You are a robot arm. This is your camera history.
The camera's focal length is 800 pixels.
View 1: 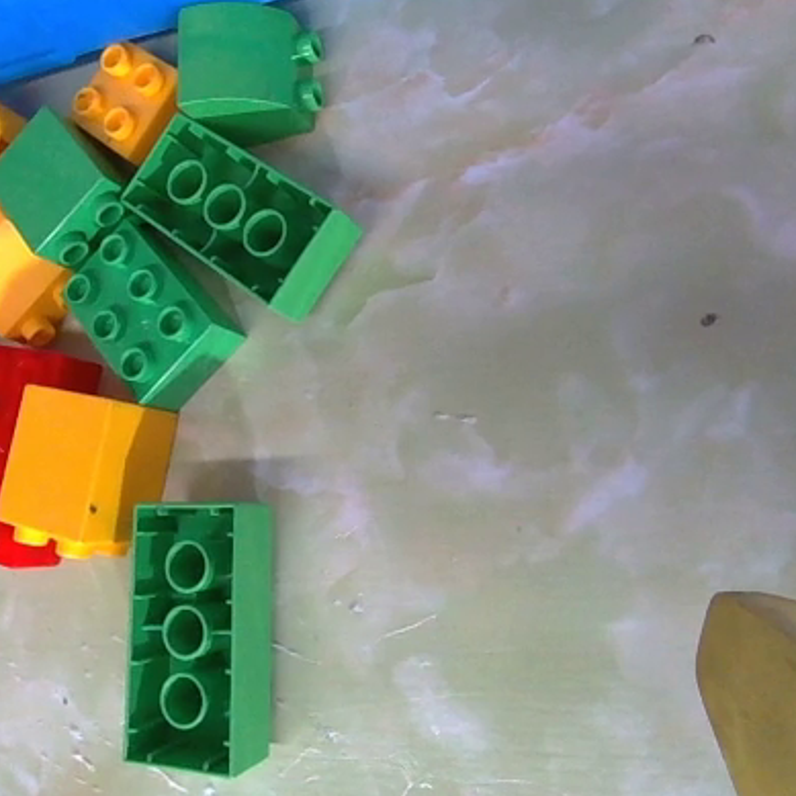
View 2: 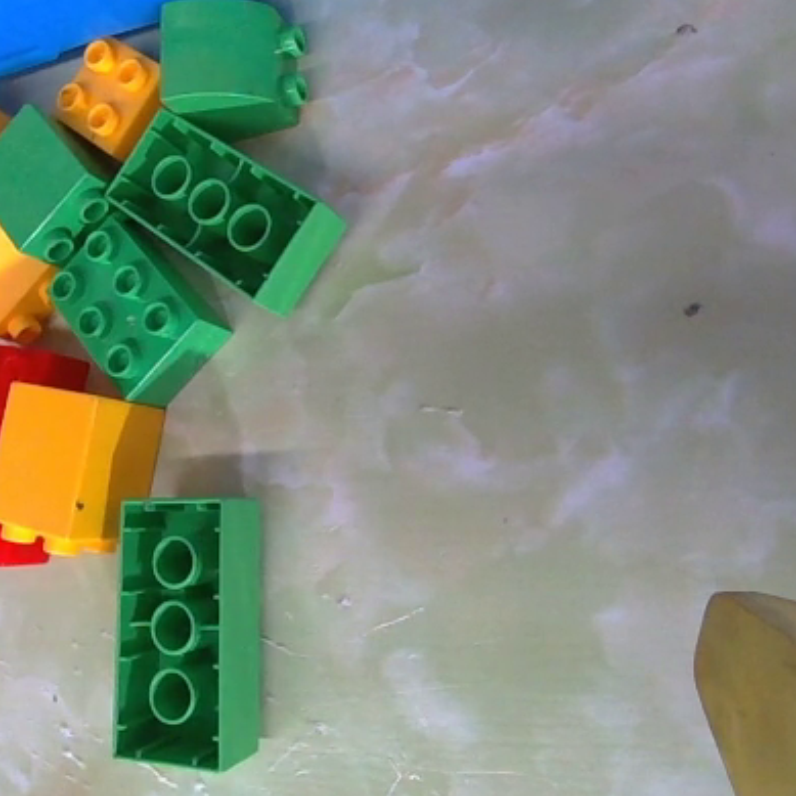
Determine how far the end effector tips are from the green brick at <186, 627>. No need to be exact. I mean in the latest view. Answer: About 123 mm
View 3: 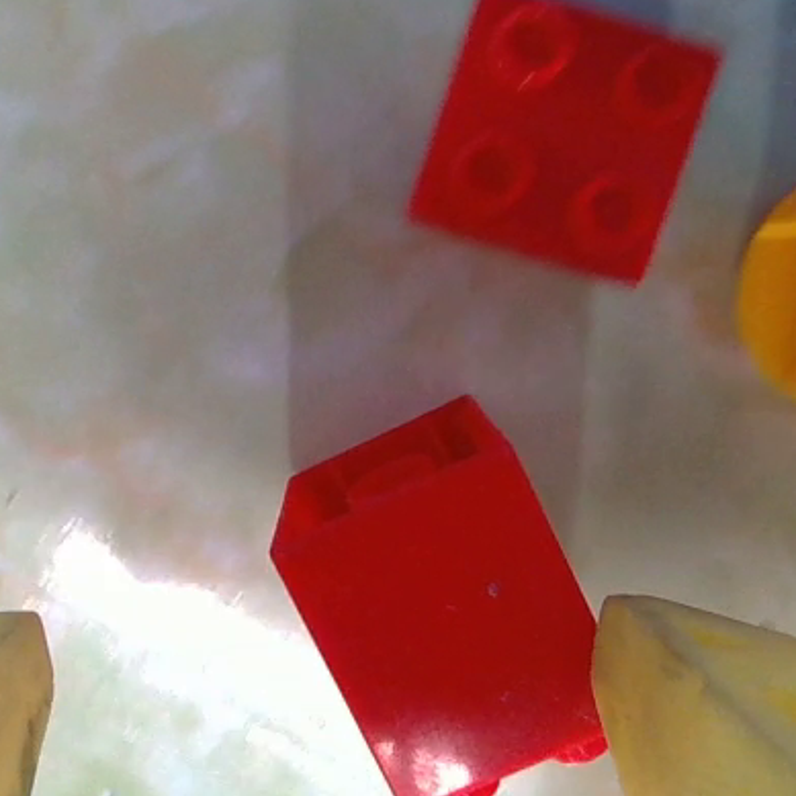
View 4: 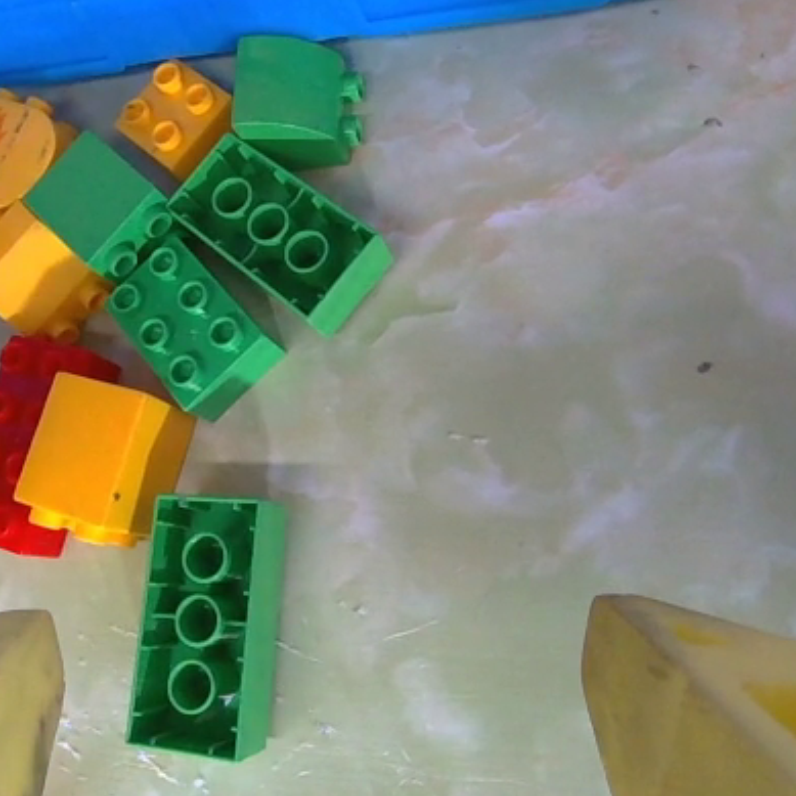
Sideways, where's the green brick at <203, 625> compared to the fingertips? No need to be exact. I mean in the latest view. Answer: 29 mm to the left
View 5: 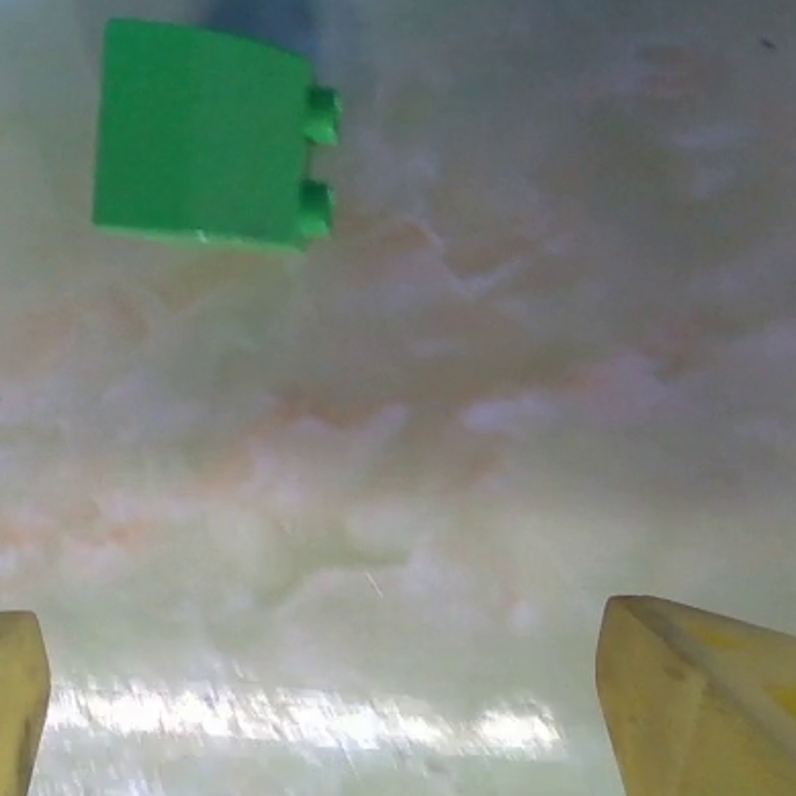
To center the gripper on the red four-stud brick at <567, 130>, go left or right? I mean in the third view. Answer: Right
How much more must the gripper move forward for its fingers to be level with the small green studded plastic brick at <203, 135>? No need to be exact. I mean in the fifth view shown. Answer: About 56 mm
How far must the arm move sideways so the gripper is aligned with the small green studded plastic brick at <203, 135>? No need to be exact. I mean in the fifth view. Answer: 18 mm to the left
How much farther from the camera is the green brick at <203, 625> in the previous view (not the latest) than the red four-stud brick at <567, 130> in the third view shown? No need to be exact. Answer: 114 mm
